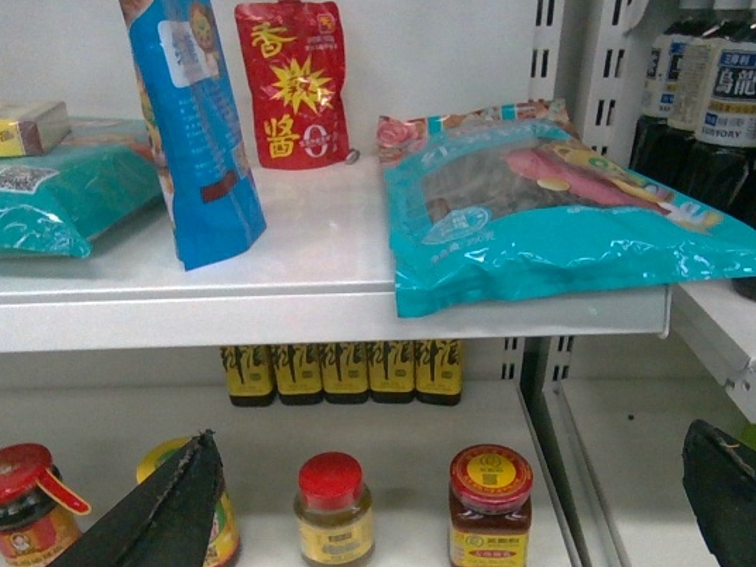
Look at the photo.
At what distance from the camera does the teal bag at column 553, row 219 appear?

About 31.6cm.

